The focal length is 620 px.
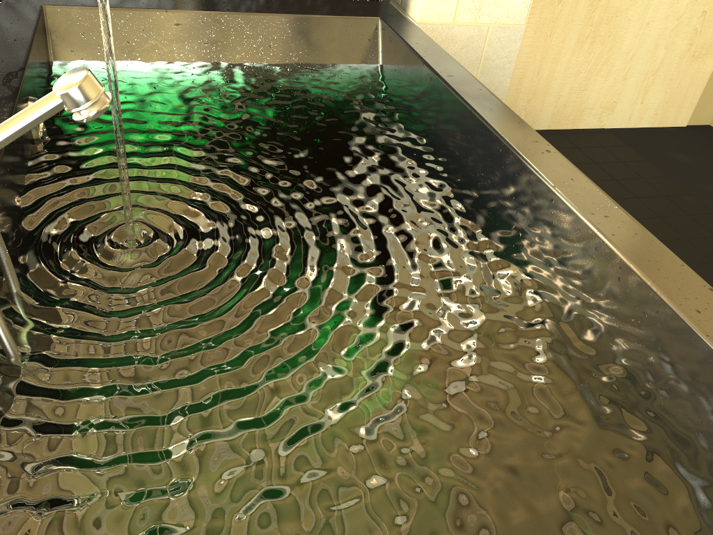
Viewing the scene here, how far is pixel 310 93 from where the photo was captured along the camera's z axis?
5.17 feet

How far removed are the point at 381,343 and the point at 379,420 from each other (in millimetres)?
136

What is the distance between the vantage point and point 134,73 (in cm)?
153

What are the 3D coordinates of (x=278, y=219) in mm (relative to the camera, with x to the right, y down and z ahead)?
(-138, -68, 1097)

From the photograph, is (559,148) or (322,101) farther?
(559,148)

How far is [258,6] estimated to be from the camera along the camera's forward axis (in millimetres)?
1726

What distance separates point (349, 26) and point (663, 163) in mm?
2003

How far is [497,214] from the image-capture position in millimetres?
1211

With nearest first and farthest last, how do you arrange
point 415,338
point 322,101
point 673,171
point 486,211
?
point 415,338 → point 486,211 → point 322,101 → point 673,171

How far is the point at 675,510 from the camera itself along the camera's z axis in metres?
0.72

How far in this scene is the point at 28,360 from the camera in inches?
30.6

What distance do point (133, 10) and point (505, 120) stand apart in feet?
3.25

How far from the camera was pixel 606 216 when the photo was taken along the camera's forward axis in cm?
102

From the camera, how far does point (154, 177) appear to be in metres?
1.17

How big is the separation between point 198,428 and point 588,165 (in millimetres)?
2602

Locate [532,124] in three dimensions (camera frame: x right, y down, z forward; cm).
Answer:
(89, -68, 314)

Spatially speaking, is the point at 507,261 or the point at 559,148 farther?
the point at 559,148

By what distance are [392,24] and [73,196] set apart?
1055 millimetres

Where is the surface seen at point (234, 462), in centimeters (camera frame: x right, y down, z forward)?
(-14, 23, 70)

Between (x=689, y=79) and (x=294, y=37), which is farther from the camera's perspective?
(x=689, y=79)

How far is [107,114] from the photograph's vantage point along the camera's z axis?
1.34 m

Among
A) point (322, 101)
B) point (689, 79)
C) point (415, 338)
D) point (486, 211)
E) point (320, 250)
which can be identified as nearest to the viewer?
point (415, 338)

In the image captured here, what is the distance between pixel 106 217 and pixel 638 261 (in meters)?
0.86
